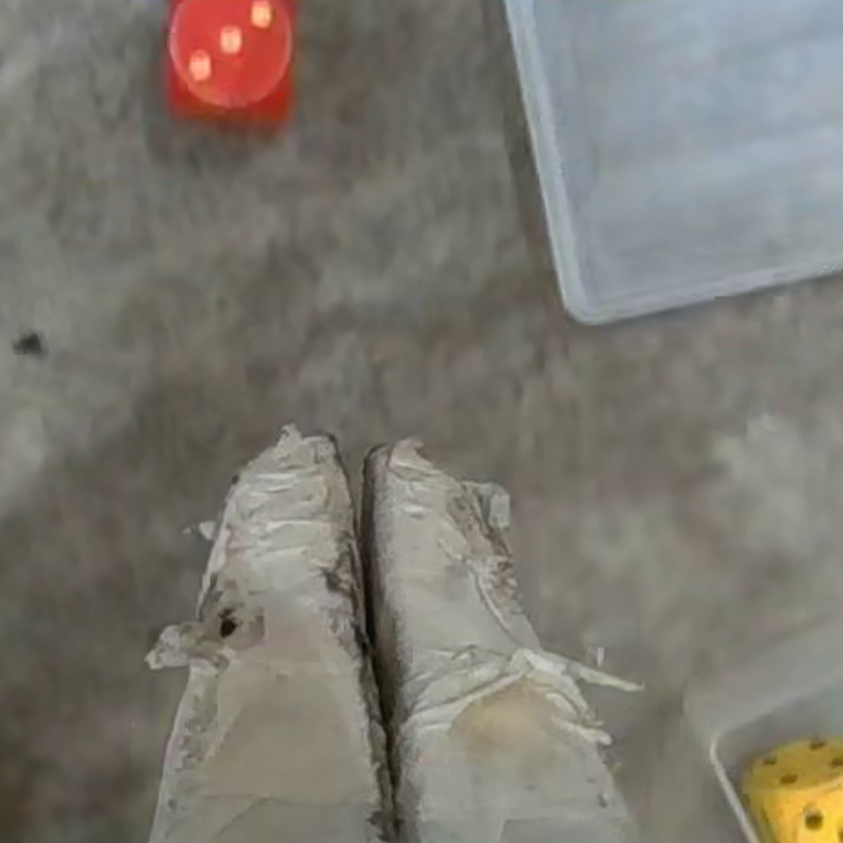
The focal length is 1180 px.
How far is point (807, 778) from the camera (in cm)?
48.0
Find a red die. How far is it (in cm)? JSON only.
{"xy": [225, 21], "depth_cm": 43.7}
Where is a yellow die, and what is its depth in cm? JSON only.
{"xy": [820, 794], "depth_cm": 47.3}
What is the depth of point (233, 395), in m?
0.51
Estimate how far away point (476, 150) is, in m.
0.49
